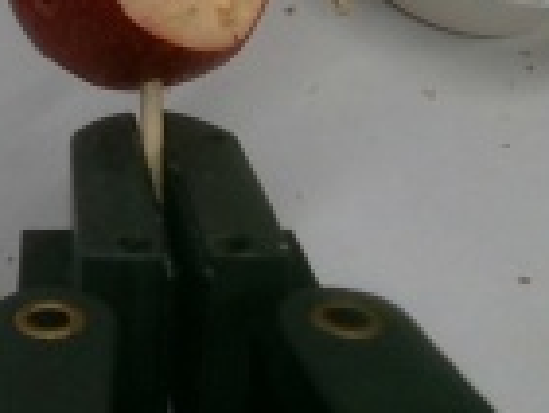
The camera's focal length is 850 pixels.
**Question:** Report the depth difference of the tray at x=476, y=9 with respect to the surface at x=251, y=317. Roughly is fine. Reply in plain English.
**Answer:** Relative to the surface at x=251, y=317, the tray at x=476, y=9 is further back by 9cm.

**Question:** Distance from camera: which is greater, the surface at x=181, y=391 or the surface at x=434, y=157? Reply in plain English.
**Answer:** Between the surface at x=434, y=157 and the surface at x=181, y=391, the one that lies farther from the camera is the surface at x=434, y=157.

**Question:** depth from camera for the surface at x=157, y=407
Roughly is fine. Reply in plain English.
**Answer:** The depth of the surface at x=157, y=407 is 8cm.

